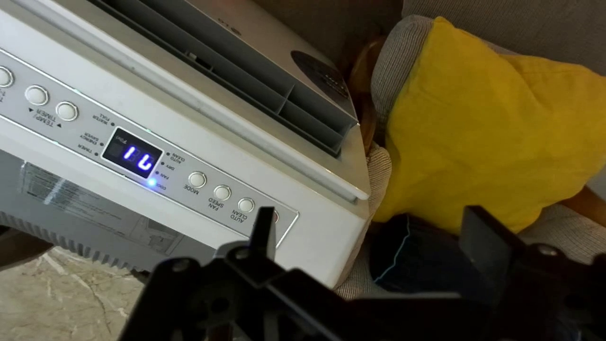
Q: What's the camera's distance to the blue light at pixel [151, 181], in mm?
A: 308 mm
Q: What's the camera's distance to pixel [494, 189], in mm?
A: 643 mm
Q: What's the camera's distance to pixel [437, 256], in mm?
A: 679 mm
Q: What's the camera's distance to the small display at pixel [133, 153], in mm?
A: 297 mm
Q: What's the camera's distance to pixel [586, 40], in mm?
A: 703 mm
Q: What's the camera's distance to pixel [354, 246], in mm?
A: 379 mm
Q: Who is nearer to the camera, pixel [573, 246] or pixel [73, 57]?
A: Pixel [73, 57]
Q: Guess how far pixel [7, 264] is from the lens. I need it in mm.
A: 690 mm
